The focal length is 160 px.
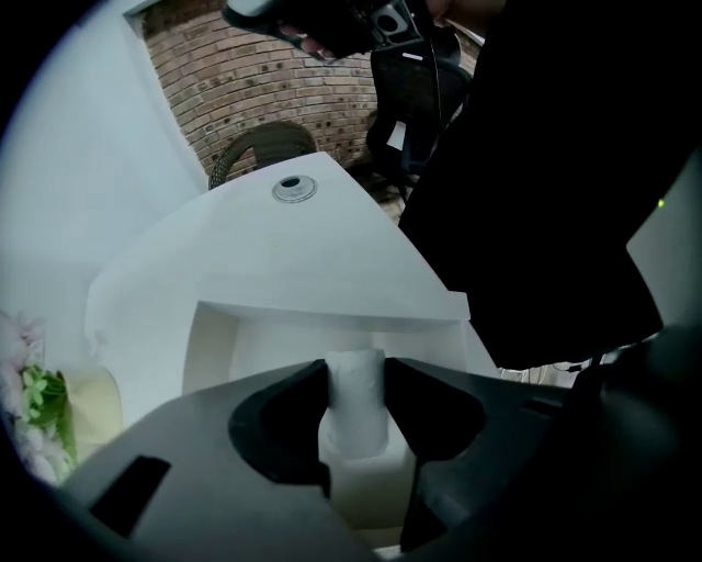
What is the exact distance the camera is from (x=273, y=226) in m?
0.190

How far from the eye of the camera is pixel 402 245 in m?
0.192

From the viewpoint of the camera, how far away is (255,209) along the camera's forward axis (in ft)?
0.658

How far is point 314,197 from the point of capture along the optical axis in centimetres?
21.6

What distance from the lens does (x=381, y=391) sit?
0.288 ft

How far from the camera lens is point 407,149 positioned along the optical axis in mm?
779

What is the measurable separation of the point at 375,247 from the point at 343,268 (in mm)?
46

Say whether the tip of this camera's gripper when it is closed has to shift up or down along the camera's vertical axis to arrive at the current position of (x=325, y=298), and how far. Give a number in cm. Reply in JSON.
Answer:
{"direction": "up", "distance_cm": 4.4}

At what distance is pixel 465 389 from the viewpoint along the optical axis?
0.047m

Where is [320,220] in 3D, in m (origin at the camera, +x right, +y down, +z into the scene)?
(-0.039, -0.076, 0.199)

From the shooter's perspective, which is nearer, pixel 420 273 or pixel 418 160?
pixel 420 273

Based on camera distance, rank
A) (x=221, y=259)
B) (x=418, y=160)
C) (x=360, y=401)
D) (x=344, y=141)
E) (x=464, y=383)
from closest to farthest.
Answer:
(x=464, y=383), (x=360, y=401), (x=221, y=259), (x=418, y=160), (x=344, y=141)

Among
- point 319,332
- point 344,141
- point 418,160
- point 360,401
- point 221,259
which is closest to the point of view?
point 360,401

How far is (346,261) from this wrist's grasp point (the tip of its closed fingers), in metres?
0.101

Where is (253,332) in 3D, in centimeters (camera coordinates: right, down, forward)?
(-8.1, 4.2, 12.2)

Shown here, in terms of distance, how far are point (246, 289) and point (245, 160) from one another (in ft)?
3.960

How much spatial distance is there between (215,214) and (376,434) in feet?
1.020

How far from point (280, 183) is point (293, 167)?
0.051 meters

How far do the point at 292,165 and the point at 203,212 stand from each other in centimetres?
16.7

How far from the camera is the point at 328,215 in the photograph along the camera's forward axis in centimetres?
20.3

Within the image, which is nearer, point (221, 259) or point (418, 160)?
point (221, 259)

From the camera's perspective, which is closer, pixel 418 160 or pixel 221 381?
pixel 221 381

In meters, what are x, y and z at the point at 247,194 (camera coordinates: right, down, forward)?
(-0.160, -0.131, 0.212)

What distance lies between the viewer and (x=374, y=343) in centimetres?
13.3

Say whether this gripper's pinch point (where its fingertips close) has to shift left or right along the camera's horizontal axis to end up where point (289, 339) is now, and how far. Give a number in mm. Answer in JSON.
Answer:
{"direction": "left", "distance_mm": 59}

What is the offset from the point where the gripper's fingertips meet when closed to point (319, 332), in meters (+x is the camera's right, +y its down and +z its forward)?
(-0.034, -0.012, 0.020)

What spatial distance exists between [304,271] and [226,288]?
3.41 inches
